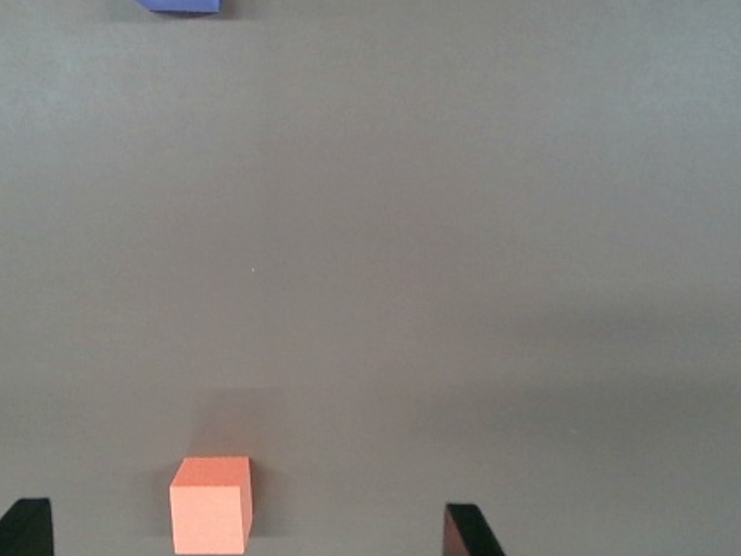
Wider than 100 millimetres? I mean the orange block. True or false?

False

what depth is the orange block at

561 millimetres

